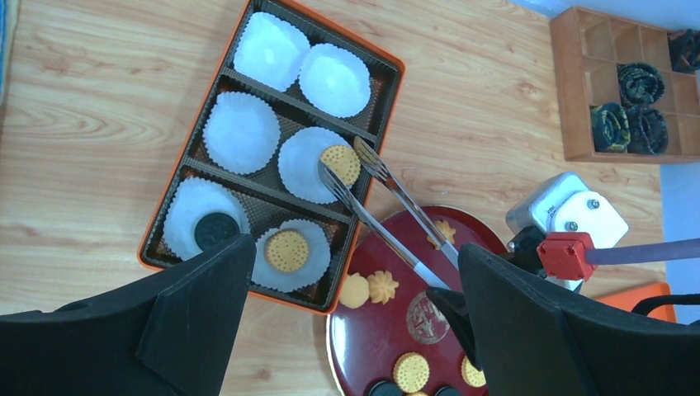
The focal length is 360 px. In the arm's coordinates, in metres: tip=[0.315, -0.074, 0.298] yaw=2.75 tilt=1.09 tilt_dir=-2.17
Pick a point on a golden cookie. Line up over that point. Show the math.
Golden cookie: at (287, 247)
Going straight down, the gripper lands at: (267, 256)
Gap right in the picture ≈ 0.021 m
Gap up in the picture ≈ 0.011 m
Picture right, in the arm's axes = (cos(yaw), sin(yaw)) = (cos(2.75), sin(2.75)) = (-0.924, 0.382)
Picture up, in the arm's axes = (-sin(yaw), cos(yaw)) = (-0.382, -0.924)
Move = gap right × picture right + gap up × picture up = 0.021 × (-0.924, 0.382) + 0.011 × (-0.382, -0.924) = (-0.024, -0.002) m
Goal = tip + move = (0.315, -0.074) + (-0.024, -0.002) = (0.291, -0.076) m
Distance to move = √((-0.024)² + (-0.002)²) = 0.024 m
Lined up before the move (within 0.02 m)? 0.024 ≥ 0.02, so no
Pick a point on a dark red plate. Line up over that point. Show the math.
Dark red plate: at (377, 332)
Going straight down, the gripper lands at: (267, 256)
Gap right in the picture ≈ 0.142 m
Gap up in the picture ≈ -0.091 m
Picture right, in the arm's axes = (cos(yaw), sin(yaw)) = (cos(2.75), sin(2.75)) = (-0.924, 0.382)
Picture up, in the arm's axes = (-sin(yaw), cos(yaw)) = (-0.382, -0.924)
Move = gap right × picture right + gap up × picture up = 0.142 × (-0.924, 0.382) + (-0.091) × (-0.382, -0.924) = (-0.096, 0.138) m
Goal = tip + move = (0.315, -0.074) + (-0.096, 0.138) = (0.219, 0.064) m
Distance to move = √((-0.096)² + 0.138²) = 0.168 m
Lined up before the move (within 0.02 m)? 0.168 ≥ 0.02, so no
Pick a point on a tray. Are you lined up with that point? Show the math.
Tray: at (273, 206)
Going straight down, the gripper lands at: (267, 256)
Gap right in the picture ≈ 0.004 m
Gap up in the picture ≈ 0.057 m
Picture right, in the arm's axes = (cos(yaw), sin(yaw)) = (cos(2.75), sin(2.75)) = (-0.924, 0.382)
Picture up, in the arm's axes = (-sin(yaw), cos(yaw)) = (-0.382, -0.924)
Move = gap right × picture right + gap up × picture up = 0.004 × (-0.924, 0.382) + 0.057 × (-0.382, -0.924) = (-0.025, -0.051) m
Goal = tip + move = (0.315, -0.074) + (-0.025, -0.051) = (0.290, -0.125) m
Distance to move = √((-0.025)² + (-0.051)²) = 0.057 m
Lined up (within 0.02 m)? 0.057 ≥ 0.02, so no
